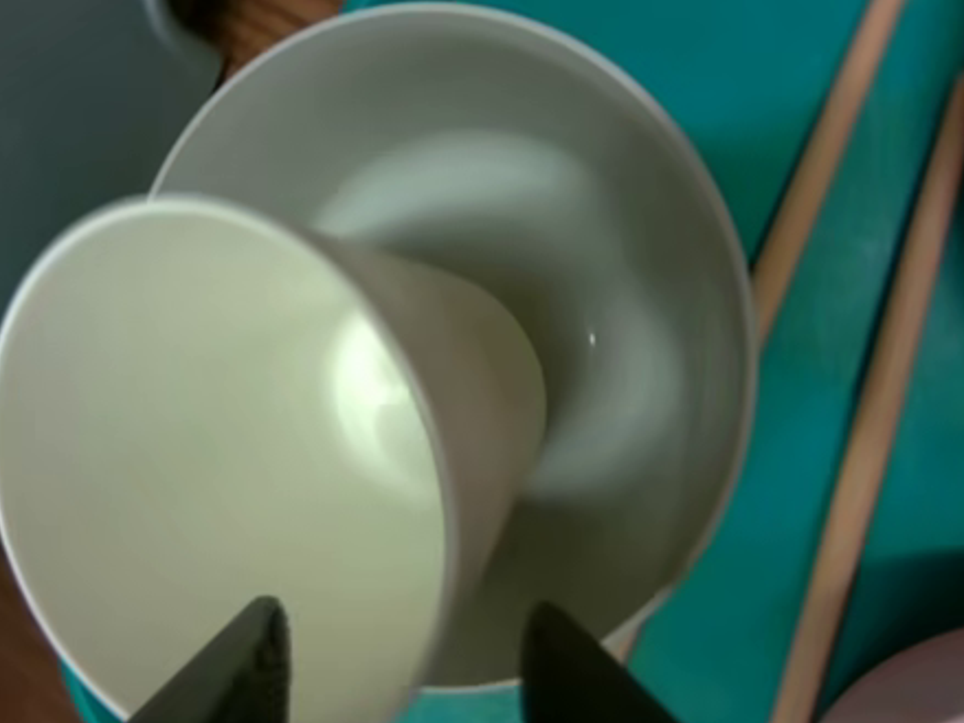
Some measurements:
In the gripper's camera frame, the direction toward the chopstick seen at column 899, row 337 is up.
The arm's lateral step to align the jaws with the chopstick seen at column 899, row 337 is 3.6 inches right.
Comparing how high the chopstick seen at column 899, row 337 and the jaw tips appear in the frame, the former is higher.
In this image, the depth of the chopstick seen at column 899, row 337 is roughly 5.1 inches.
